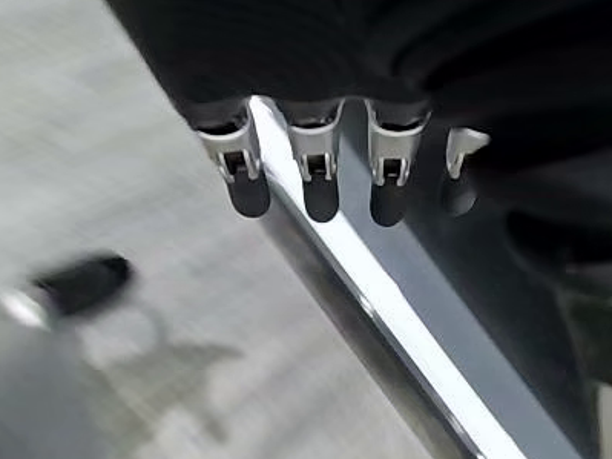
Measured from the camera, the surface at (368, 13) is 6 cm away.
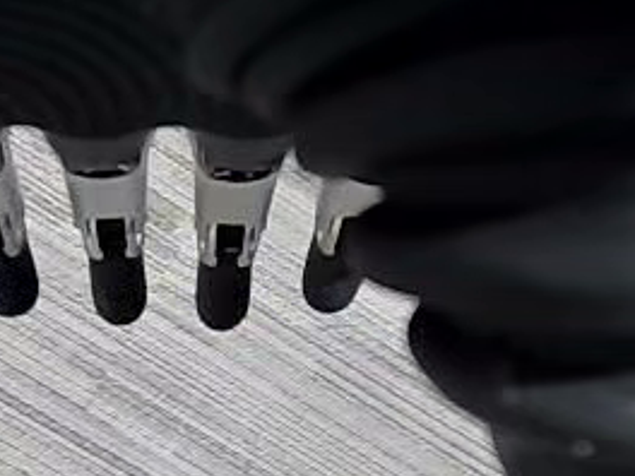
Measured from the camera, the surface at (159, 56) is 8 cm away.
